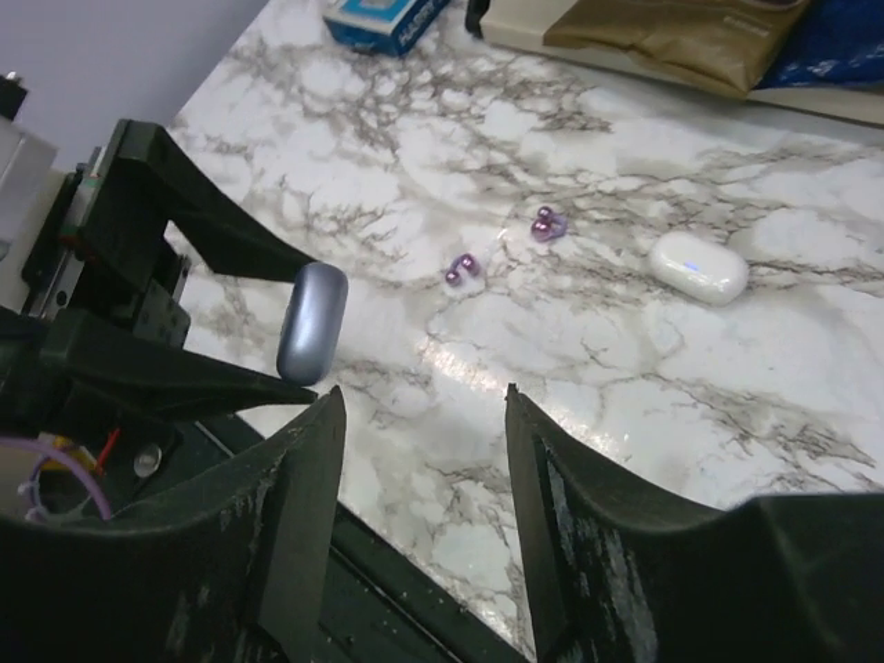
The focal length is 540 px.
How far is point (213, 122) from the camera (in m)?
0.669
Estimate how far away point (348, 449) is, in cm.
42.9
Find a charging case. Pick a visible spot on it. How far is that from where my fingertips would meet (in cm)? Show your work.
Where the fingertips would meet: at (423, 406), depth ≈ 14.9 cm
Charging case: at (700, 268), depth ≈ 36.3 cm
Forward = object depth - fingertip depth = 36.3 - 14.9 = 21.4 cm
Right of the fingertips ≈ 17.8 cm
Down from the fingertips ≈ -6.4 cm
Straight-line distance = sqrt(forward^2 + right^2 + down^2) = sqrt(21.4^2 + 17.8^2 + (-6.4)^2) = 28.6 cm
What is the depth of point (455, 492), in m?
0.386
